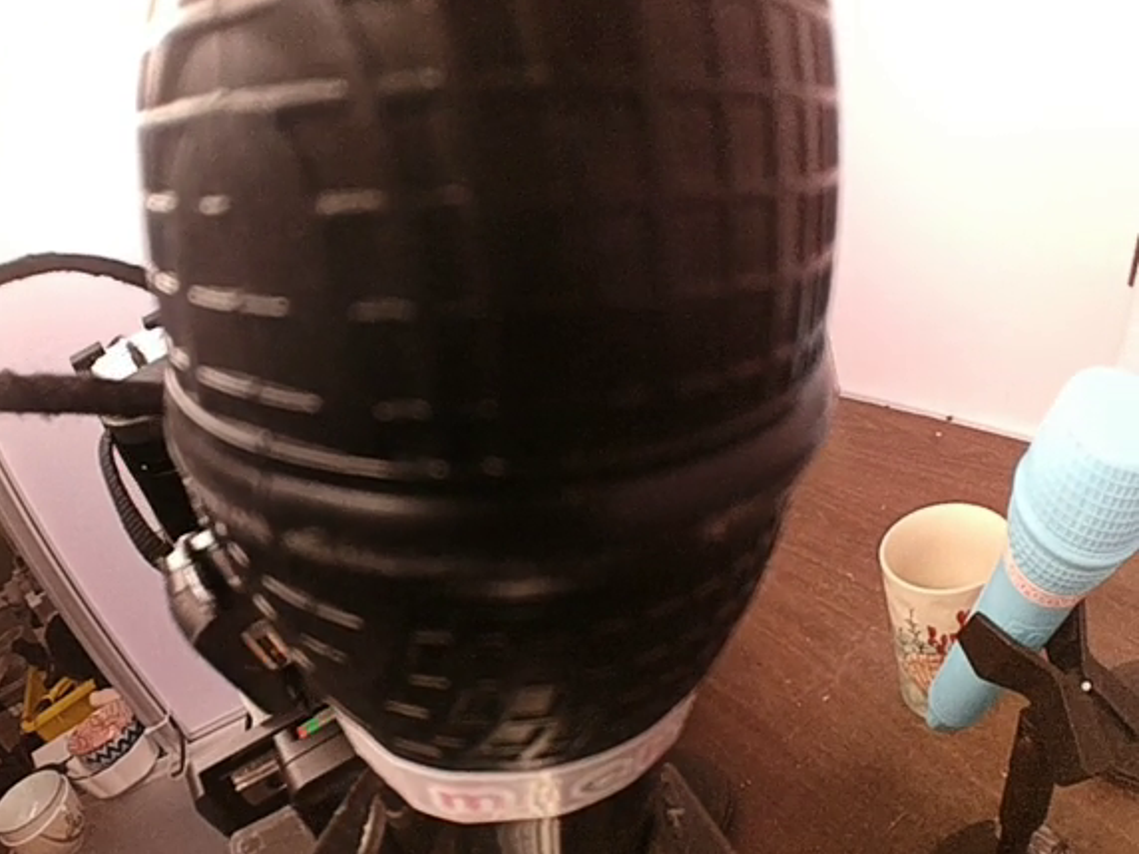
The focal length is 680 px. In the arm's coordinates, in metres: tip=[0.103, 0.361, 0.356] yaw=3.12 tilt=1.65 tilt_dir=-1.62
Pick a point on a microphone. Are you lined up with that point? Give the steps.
Microphone: at (1074, 494)
Going straight down, the gripper lands: below the image
Error right in the image ~ 0.138 m
Error up in the image ~ 0.047 m
Image right, in the arm's axes = (cos(yaw), sin(yaw)) = (cos(3.12), sin(3.12)) = (-1.000, 0.022)
Image up, in the arm's axes = (-sin(yaw), cos(yaw)) = (-0.022, -1.000)
Move = error right * image right + error up * image up = 0.138 * (-1.000, 0.022) + 0.047 * (-0.022, -1.000) = (-0.139, -0.044) m
Target = tip + move = (0.103, 0.361) + (-0.139, -0.044) = (-0.036, 0.317) m
Length of the move = sqrt((-0.139)**2 + (-0.044)**2) = 0.146 m
Lined up (within 0.02 m)? 0.146 >= 0.02, so no
